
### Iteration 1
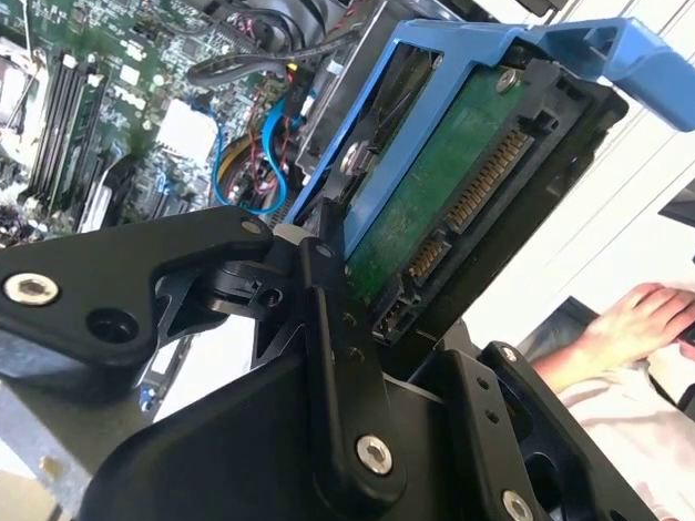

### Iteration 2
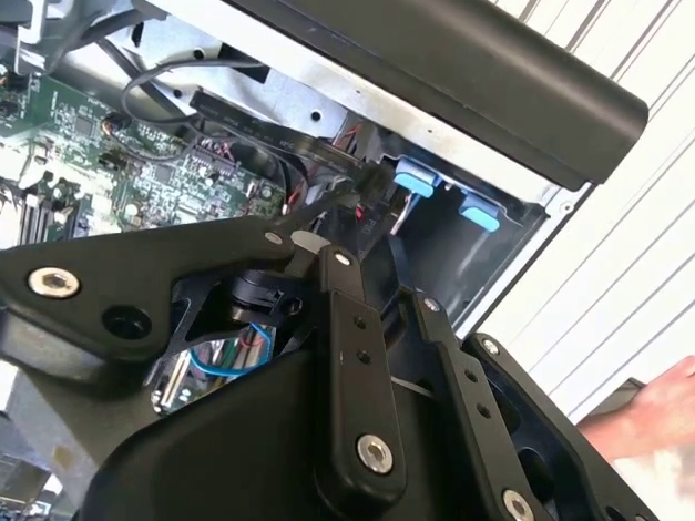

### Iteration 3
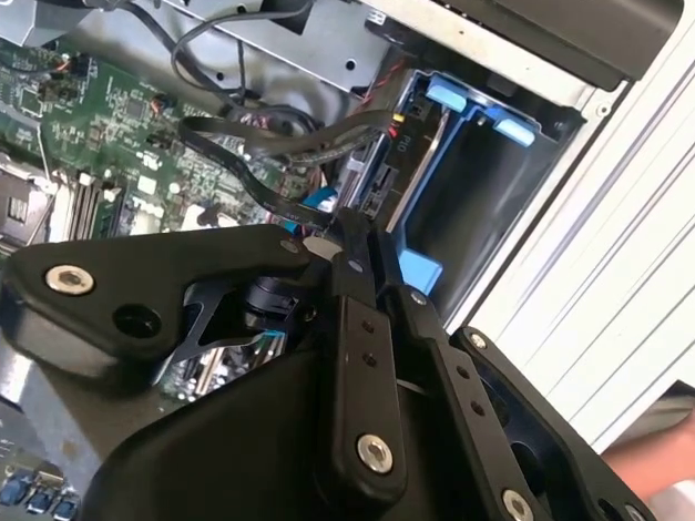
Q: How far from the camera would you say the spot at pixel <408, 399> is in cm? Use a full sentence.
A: The camera is separated from the spot at pixel <408, 399> by 9.0 centimetres.
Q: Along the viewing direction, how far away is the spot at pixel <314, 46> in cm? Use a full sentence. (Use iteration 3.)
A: Looking through the camera, the spot at pixel <314, 46> is about 22.9 centimetres away.
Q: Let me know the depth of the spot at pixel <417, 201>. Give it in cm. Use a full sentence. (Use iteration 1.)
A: The camera is separated from the spot at pixel <417, 201> by 11.3 centimetres.
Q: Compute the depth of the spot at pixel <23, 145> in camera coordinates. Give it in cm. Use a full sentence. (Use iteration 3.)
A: Seen from the camera, the spot at pixel <23, 145> lies at a depth of 34.5 centimetres.
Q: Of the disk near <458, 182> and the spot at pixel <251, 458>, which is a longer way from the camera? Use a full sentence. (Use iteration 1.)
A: Of the disk near <458, 182> and the spot at pixel <251, 458>, the camera is farther from the disk near <458, 182>.
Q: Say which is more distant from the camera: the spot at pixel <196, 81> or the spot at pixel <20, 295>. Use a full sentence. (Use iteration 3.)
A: For the spot at pixel <196, 81> versus the spot at pixel <20, 295>, the deeper object is the spot at pixel <196, 81>.
